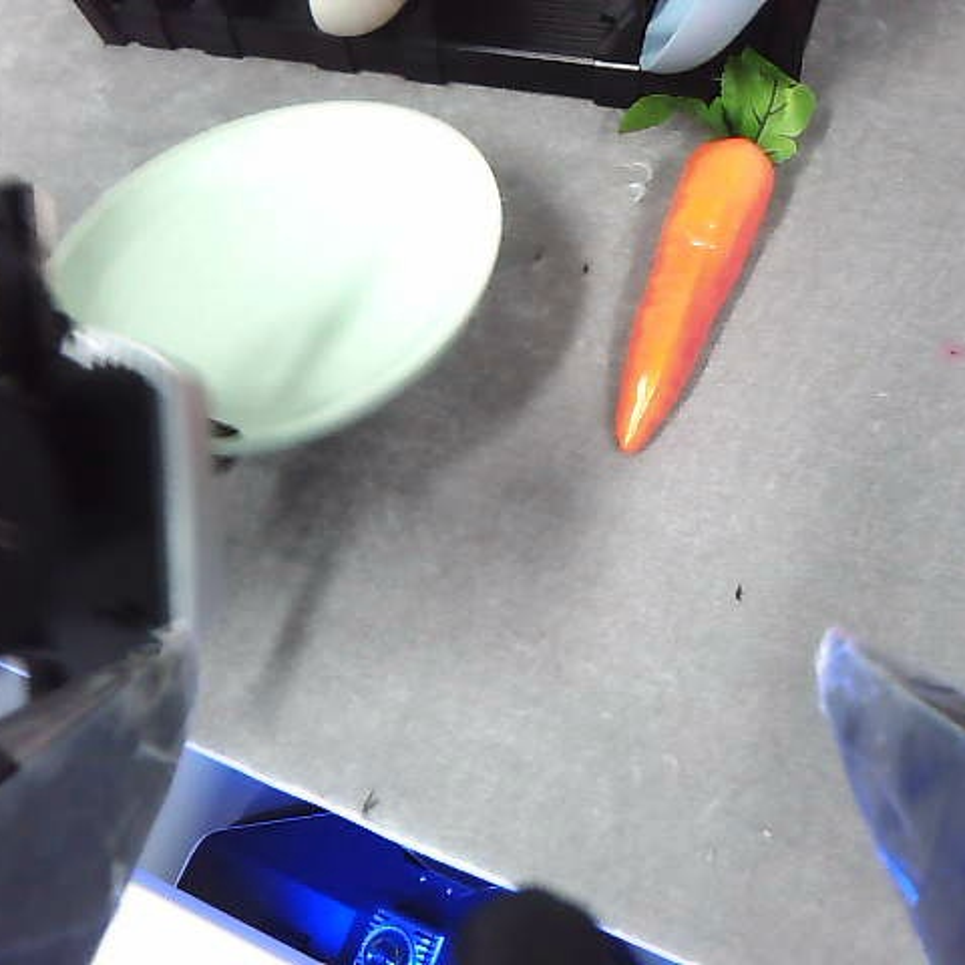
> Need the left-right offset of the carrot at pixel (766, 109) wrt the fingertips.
right: 0.109 metres
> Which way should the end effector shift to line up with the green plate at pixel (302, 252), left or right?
left
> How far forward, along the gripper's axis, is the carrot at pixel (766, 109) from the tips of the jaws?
0.307 metres
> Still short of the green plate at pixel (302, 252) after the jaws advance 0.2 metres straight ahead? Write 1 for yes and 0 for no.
1
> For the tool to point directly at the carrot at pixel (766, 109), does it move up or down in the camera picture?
up
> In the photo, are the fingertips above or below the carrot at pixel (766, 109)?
below
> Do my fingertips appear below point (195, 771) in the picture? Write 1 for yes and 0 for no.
0
